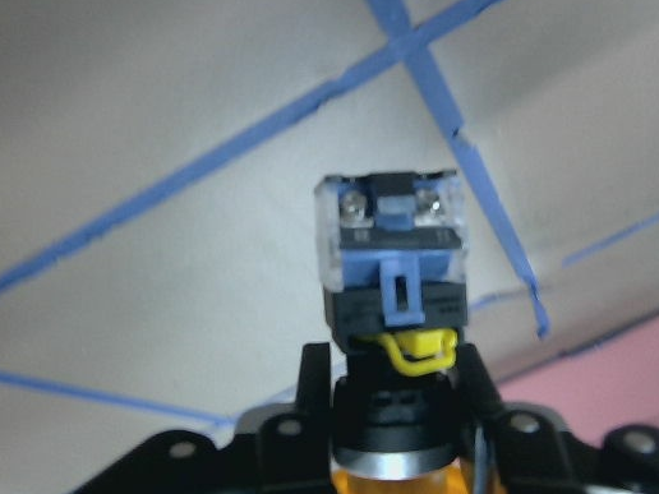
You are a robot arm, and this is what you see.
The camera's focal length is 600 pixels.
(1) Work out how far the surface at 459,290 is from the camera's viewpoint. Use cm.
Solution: 12.6 centimeters, roughly.
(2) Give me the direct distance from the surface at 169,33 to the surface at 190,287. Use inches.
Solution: About 5.3 inches.
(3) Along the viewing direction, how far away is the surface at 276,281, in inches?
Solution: Maybe 11.4 inches.
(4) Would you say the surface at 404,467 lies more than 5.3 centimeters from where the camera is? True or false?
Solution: true
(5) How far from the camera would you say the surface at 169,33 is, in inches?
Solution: Estimated at 6.4 inches.
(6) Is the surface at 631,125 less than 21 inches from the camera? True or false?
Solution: true
